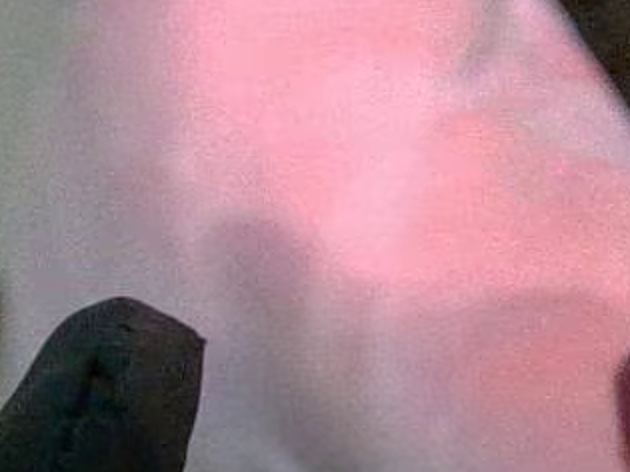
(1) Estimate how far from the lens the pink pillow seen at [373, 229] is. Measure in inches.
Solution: The depth is 5.0 inches.
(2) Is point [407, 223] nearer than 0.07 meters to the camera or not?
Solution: no
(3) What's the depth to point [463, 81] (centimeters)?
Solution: Around 13.5 centimeters.
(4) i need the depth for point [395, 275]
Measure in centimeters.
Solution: It's about 12.2 centimeters away.
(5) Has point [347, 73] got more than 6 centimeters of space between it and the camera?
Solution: yes
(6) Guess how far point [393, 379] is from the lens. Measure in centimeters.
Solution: 11.8 centimeters.
